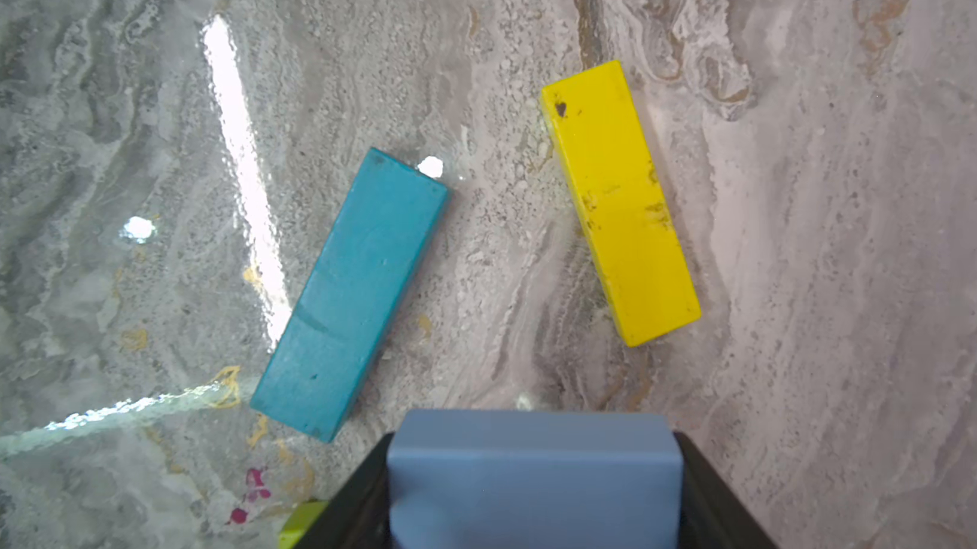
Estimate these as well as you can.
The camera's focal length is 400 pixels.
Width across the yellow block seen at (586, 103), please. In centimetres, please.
3
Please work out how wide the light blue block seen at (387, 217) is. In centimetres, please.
3
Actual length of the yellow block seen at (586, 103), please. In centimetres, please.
9
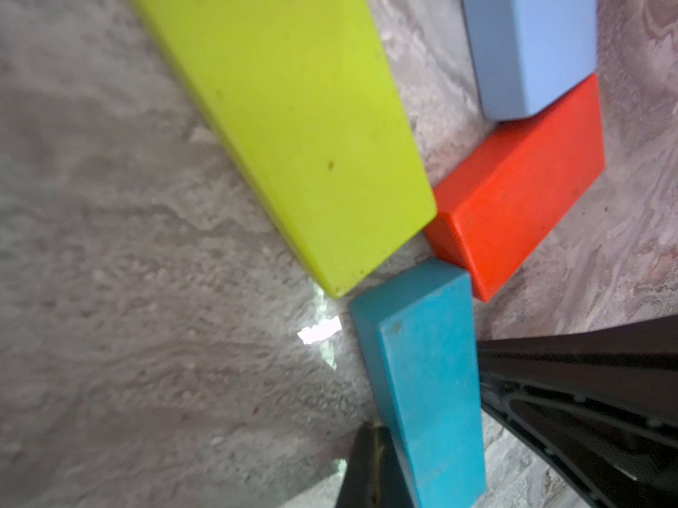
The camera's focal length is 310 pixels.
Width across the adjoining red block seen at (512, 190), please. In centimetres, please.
3
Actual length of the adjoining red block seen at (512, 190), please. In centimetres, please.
6
